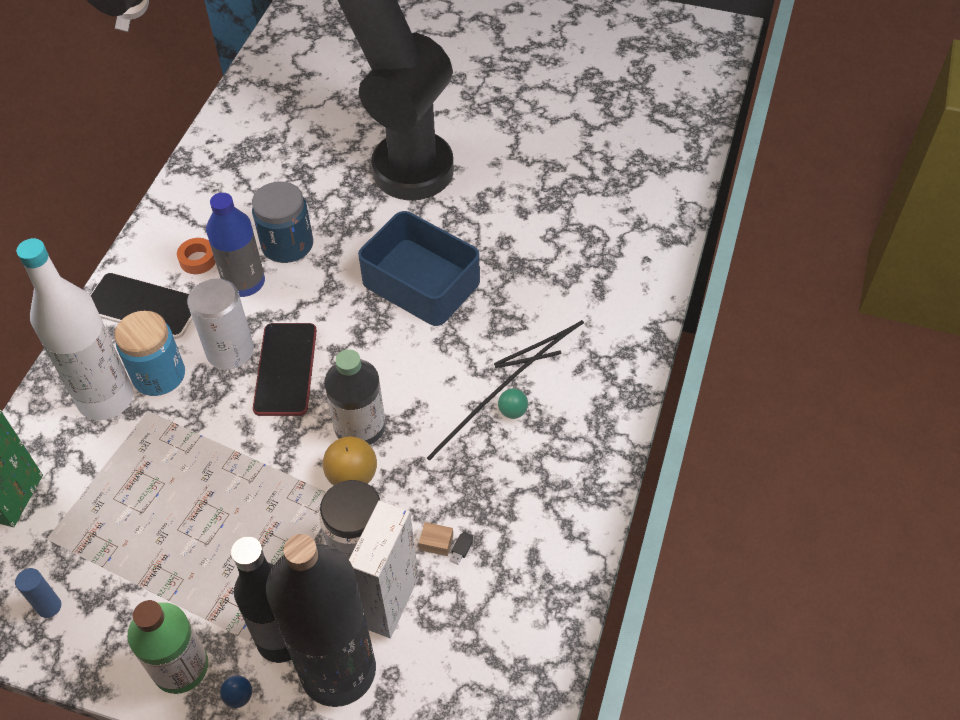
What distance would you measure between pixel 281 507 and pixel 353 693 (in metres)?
0.270

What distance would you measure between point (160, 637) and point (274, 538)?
0.233m

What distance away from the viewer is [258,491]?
144.3 cm

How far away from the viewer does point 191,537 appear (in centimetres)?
140.7

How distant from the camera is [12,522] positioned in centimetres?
141.0

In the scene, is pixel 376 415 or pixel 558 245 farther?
pixel 558 245

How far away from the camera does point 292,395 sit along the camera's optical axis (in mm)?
1517

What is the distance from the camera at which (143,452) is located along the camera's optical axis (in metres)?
1.478

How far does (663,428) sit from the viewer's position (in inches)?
100.71

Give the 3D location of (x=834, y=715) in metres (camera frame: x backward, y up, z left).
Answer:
(-2.180, -0.680, -0.678)

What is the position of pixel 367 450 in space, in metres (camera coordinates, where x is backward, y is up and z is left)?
(-1.413, -0.112, 0.140)

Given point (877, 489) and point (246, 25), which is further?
point (246, 25)

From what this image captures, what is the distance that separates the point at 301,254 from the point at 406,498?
42.7 centimetres

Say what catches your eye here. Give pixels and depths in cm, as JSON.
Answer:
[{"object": "block", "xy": [436, 539], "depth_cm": 137.9}, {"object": "phone", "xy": [285, 369], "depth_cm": 154.2}]

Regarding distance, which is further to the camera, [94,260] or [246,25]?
[94,260]

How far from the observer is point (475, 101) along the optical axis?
1857mm

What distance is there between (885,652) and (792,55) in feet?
5.863

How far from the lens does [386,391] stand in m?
1.529
